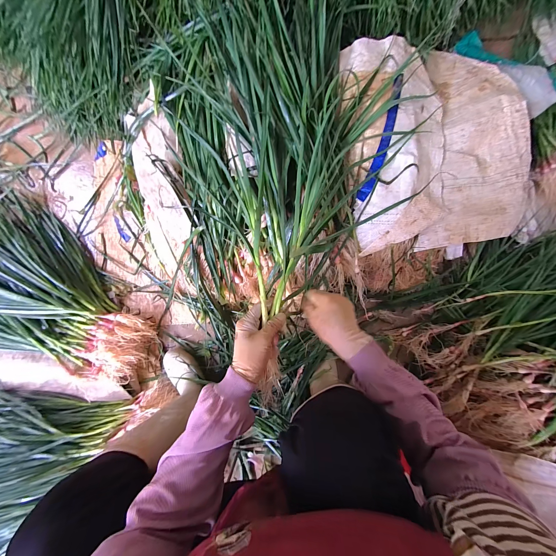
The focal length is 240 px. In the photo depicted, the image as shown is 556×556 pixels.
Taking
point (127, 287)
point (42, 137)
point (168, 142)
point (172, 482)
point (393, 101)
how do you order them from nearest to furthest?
point (172, 482) → point (393, 101) → point (168, 142) → point (127, 287) → point (42, 137)

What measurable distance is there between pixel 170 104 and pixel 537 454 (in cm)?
112.1

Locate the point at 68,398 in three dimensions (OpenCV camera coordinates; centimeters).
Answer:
(-58.7, 33.9, 66.5)

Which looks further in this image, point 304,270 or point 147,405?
point 147,405

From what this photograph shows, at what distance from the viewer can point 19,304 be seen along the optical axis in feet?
2.104

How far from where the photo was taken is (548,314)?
0.555 meters

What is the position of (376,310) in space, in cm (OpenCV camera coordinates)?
(28.1, 9.2, 67.6)

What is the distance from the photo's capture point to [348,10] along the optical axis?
573mm

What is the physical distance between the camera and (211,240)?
0.563 metres

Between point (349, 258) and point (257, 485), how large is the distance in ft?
1.447

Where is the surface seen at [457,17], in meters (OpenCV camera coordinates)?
(0.488, -0.708, 0.645)

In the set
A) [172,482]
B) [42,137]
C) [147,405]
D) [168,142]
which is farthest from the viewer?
[42,137]

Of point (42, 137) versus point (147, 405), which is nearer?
point (147, 405)

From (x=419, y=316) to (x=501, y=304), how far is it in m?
0.184

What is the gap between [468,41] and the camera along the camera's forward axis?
0.649 meters

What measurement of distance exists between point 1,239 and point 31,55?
61.4 cm

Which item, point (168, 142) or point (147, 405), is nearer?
point (168, 142)

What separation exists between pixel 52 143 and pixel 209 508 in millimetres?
1133

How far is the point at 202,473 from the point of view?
0.954 feet

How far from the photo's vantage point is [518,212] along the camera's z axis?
1.724 feet

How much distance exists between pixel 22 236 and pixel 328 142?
93.3 centimetres

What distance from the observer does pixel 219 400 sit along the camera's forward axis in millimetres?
315

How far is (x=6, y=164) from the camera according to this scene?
80.4 cm
